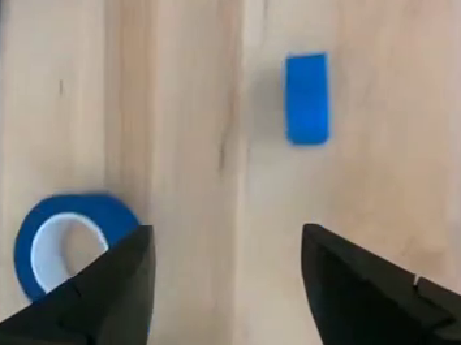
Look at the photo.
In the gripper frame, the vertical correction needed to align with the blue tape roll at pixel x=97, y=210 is 1.3 inches down.
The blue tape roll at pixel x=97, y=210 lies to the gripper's left.
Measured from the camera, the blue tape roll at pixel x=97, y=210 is 8.3 inches away.
